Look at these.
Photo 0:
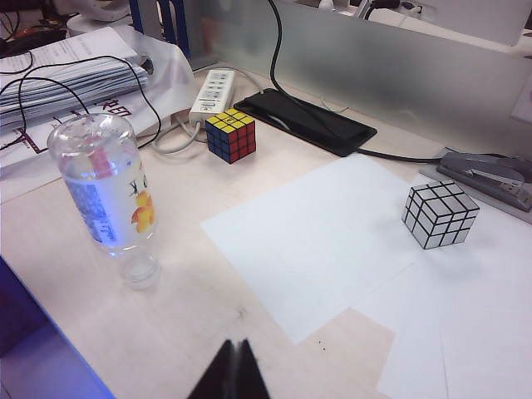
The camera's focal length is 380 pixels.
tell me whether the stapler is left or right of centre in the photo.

right

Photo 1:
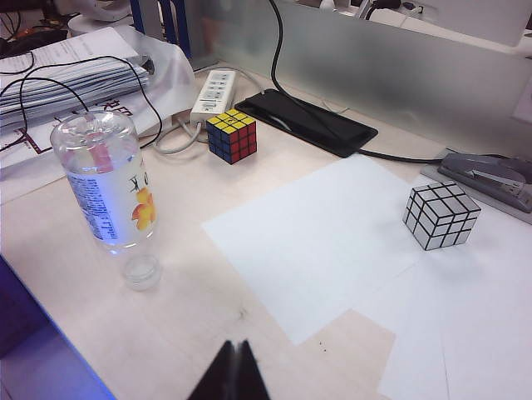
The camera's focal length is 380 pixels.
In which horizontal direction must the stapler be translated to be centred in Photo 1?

left

